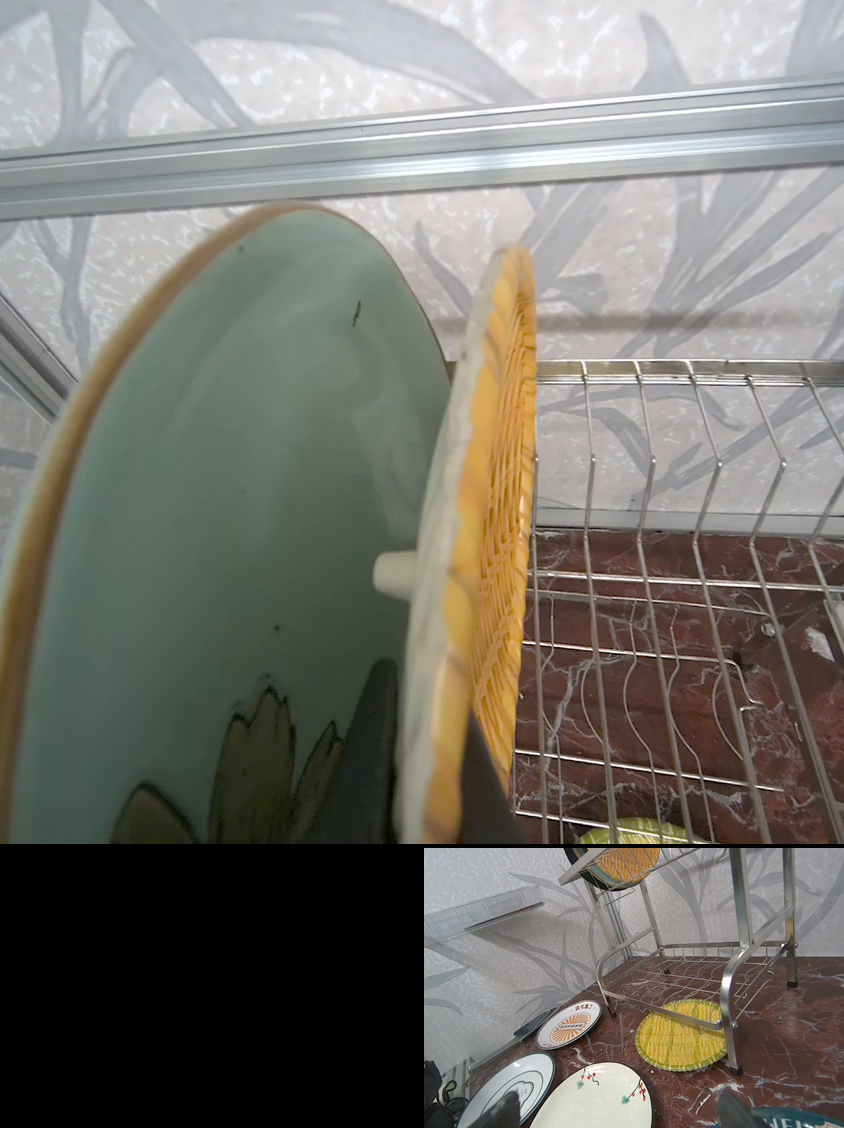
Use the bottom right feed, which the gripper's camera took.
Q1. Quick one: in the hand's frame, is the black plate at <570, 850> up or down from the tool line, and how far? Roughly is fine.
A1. Estimate: 135 mm up.

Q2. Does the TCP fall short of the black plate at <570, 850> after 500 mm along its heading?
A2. No.

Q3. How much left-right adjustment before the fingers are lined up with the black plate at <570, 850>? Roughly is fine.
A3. Roughly 81 mm left for the black plate at <570, 850>.

